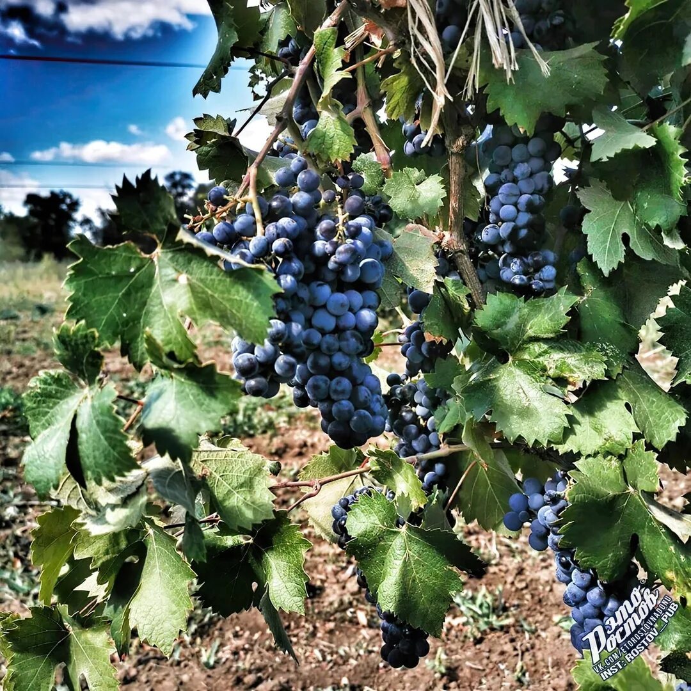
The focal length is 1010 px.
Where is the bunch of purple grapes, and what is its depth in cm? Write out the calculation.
Position in the image: (567, 567)
Endpoints: (523, 480), (603, 621)
Span in the image = sqrt((603 - 523)**2 + (621 - 480)**2) = 162 px
Real span ~ 12.3 cm
Distance = focal length * real span / span in the image = 1010 * 12.3 / 162 = 76.7 cm
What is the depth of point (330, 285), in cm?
67.7
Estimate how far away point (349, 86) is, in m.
0.803
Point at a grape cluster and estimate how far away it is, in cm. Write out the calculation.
Position in the image: (313, 301)
Endpoints: (291, 158), (343, 446)
Span in the image = sqrt((343 - 291)**2 + (446 - 158)**2) = 293 px
Real span ~ 19.4 cm
Distance = focal length * real span / span in the image = 1010 * 19.4 / 293 = 66.9 cm
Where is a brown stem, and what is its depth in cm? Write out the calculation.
Position in the image: (456, 200)
Endpoints: (449, 103), (475, 307)
Span in the image = sqrt((475 - 449)**2 + (307 - 103)**2) = 206 px
Real span ~ 15.6 cm
Distance = focal length * real span / span in the image = 1010 * 15.6 / 206 = 76.5 cm
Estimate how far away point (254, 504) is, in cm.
69.2
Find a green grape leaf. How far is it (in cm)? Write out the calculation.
Position in the image: (163, 295)
Endpoints: (66, 285), (273, 306)
Span in the image = sqrt((273 - 66)**2 + (306 - 285)**2) = 208 px
Real span ~ 12.4 cm
Distance = focal length * real span / span in the image = 1010 * 12.4 / 208 = 60.2 cm
